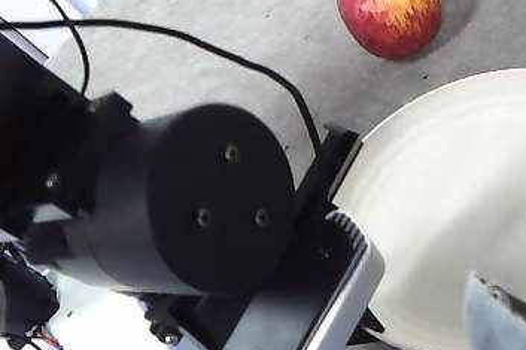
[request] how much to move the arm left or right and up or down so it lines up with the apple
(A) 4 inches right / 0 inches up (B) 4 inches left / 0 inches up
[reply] (A) 4 inches right / 0 inches up
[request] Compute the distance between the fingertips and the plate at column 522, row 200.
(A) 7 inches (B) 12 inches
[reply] (B) 12 inches
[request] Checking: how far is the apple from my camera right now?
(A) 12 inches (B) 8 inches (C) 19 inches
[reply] (C) 19 inches
